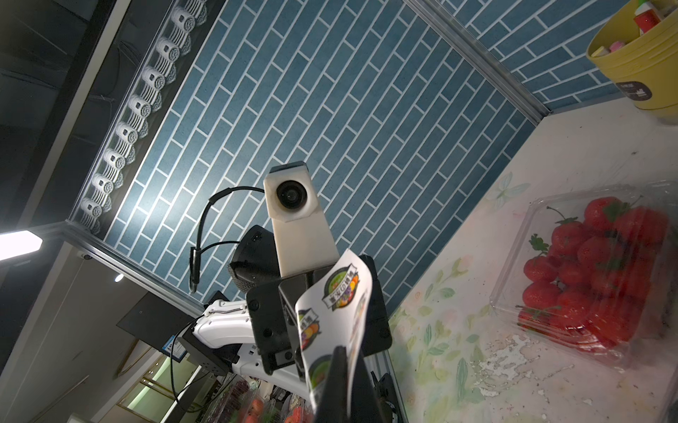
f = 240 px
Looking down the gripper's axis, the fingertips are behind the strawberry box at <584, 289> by 15.9 cm.
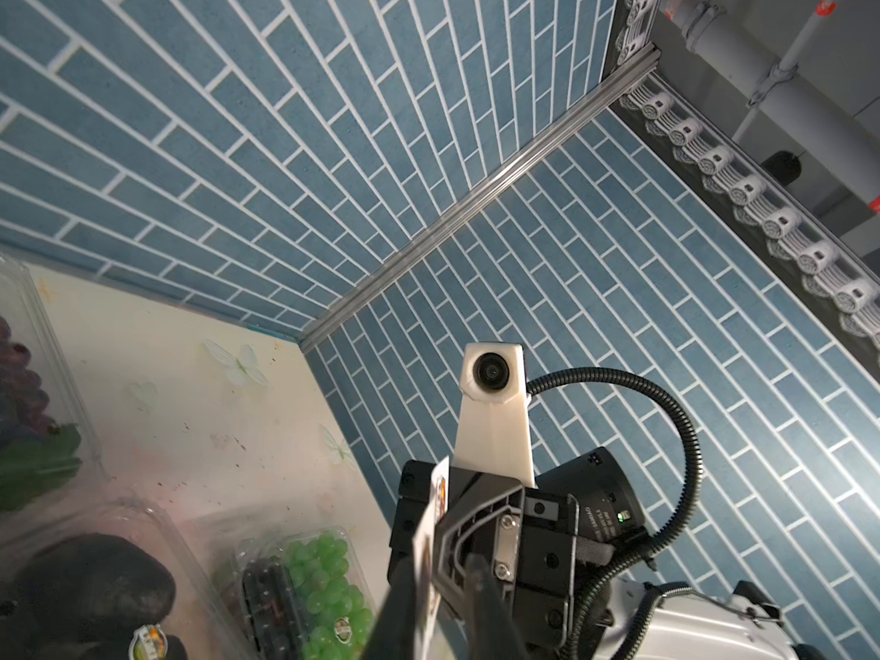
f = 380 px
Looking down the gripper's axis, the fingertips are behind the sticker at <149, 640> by 6.8 cm.
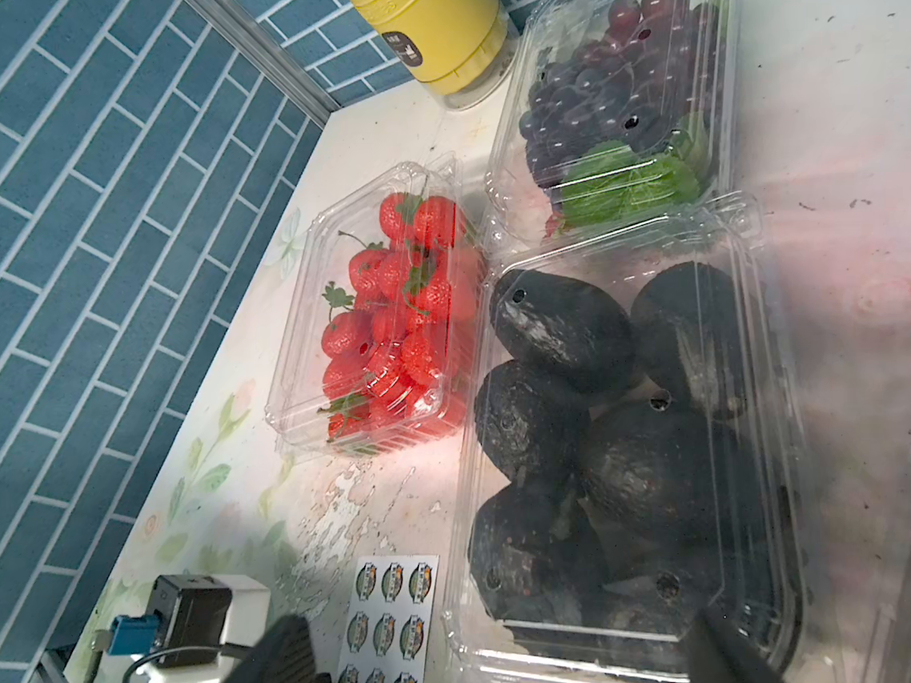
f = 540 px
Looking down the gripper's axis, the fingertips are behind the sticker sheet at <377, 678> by 14.9 cm.
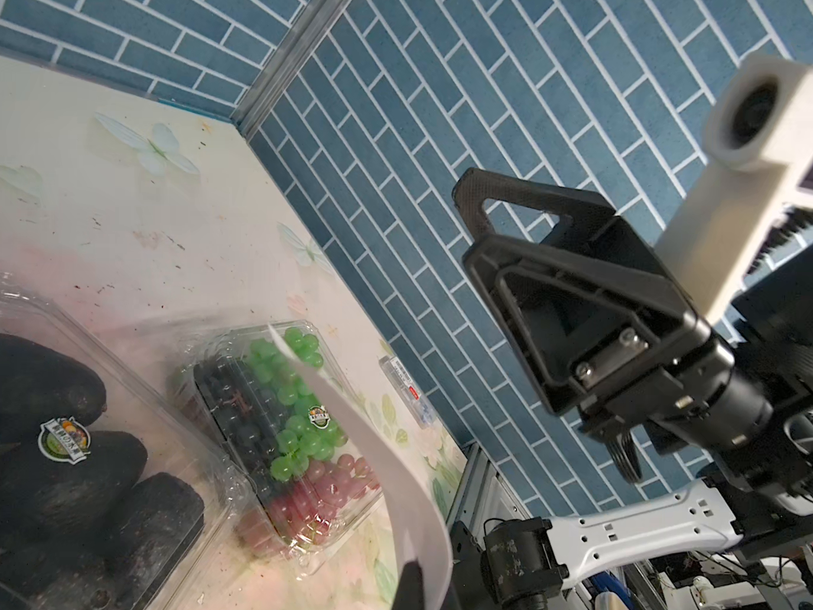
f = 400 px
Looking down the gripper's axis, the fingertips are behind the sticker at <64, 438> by 10.2 cm.
